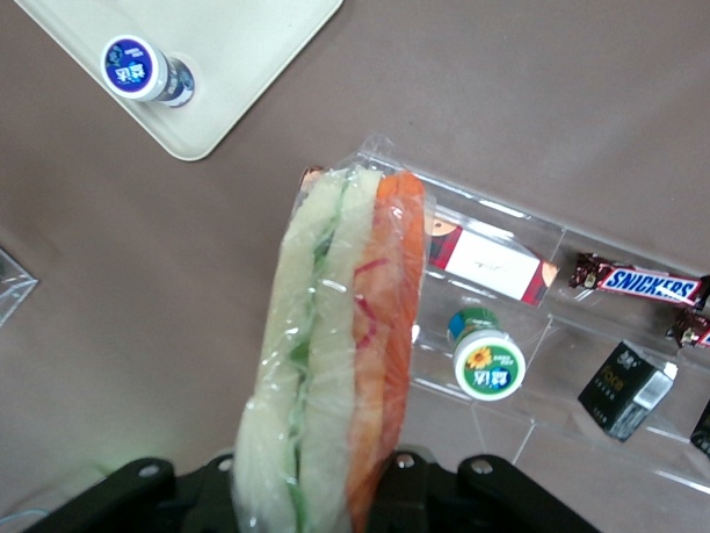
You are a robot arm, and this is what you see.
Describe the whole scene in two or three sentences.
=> A black gripper is at the bottom of the view, with a long sandwich in clear plastic wrap just above it. To the right, a clear divided tray holds chocolate bars, small boxes and a round container with a white and green lid. A pale tray at the top left has a white and blue container on it, and everything rests on a brownish-grey surface.
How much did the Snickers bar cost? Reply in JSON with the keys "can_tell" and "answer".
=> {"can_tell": false, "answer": "The photo doesn't show what the Snickers bar cost."}
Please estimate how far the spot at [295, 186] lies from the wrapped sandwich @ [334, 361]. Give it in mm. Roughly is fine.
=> ~402 mm
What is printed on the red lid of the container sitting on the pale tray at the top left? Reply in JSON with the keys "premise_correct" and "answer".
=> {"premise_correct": false, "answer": "The lid is not red; it is white with a dark blue circle that has pale lettering on it."}
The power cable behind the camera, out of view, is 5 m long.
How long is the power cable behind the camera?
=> 5 m long
